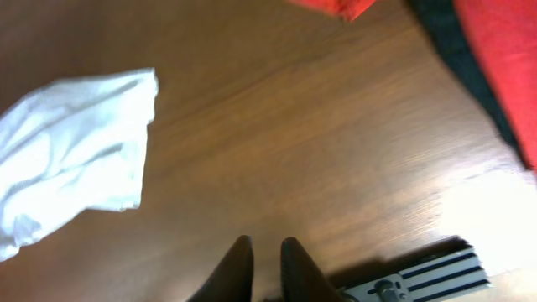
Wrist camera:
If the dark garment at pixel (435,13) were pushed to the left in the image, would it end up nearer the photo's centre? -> yes
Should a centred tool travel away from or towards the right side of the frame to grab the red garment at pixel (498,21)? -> towards
